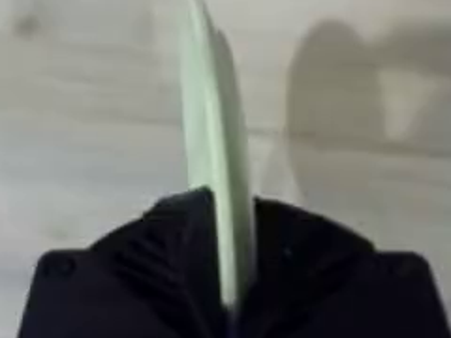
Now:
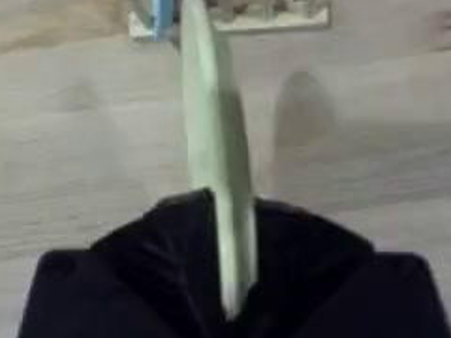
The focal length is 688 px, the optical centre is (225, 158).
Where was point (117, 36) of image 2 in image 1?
out of view
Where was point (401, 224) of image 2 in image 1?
out of view
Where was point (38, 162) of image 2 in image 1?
[182, 25]
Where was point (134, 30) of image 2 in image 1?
out of view
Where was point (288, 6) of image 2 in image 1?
out of view
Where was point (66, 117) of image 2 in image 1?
out of view
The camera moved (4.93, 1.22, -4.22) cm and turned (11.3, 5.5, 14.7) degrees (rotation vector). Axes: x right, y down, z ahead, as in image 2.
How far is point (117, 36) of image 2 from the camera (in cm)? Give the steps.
Match in image 1: out of view, so can't triangulate
Depth by eye ~ 45.4 cm
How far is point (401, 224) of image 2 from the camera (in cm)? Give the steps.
Match in image 1: out of view, so can't triangulate
Depth by eye ~ 43.3 cm
